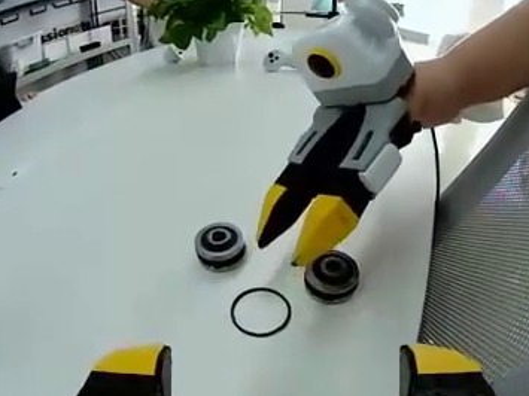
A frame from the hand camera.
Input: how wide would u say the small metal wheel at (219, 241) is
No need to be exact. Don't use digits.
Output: four centimetres
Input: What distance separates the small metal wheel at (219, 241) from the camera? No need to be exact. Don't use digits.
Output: twenty-five centimetres
